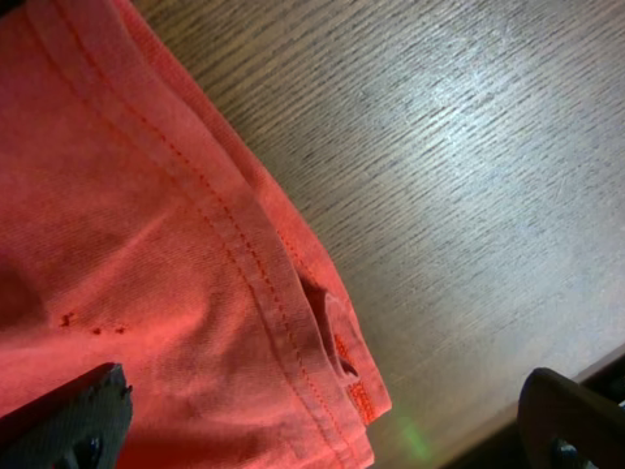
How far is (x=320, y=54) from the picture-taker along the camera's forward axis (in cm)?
10.9

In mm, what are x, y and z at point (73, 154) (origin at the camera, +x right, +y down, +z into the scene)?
(-49, -17, 88)

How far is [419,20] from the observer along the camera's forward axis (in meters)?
0.112

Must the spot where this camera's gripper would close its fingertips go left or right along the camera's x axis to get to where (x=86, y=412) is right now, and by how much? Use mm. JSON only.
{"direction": "left", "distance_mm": 45}

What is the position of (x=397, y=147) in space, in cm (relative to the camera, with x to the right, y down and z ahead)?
(2.7, -2.7, 13.2)

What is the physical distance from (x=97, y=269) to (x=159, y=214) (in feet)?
0.066

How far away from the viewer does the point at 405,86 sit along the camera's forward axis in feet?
0.398

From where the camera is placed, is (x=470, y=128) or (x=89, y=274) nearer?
(x=89, y=274)

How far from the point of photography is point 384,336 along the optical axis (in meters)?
0.181

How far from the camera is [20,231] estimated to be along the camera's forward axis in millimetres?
95

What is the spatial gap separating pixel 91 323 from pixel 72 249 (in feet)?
0.070

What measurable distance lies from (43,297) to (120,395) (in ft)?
0.100

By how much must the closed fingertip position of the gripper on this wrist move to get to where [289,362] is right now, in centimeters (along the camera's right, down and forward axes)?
(-0.9, 0.4, 3.3)

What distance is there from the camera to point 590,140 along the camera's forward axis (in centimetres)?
15.6

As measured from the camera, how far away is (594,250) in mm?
197

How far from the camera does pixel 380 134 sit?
0.419ft

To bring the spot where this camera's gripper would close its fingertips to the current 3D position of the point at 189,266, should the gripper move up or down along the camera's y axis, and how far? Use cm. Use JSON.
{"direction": "up", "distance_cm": 2.6}

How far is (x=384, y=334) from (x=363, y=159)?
83mm

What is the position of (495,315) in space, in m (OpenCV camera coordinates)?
(0.088, 0.039, 0.199)

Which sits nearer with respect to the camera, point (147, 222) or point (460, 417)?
point (147, 222)

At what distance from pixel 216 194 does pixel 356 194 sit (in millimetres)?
49

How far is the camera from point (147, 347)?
0.395ft

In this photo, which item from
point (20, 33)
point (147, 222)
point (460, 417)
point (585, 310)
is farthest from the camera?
point (460, 417)

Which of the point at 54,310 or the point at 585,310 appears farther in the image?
the point at 585,310

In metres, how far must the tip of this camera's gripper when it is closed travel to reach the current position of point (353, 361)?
0.078

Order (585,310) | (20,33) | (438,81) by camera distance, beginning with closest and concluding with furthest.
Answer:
1. (20,33)
2. (438,81)
3. (585,310)

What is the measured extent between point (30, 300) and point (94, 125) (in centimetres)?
4.5
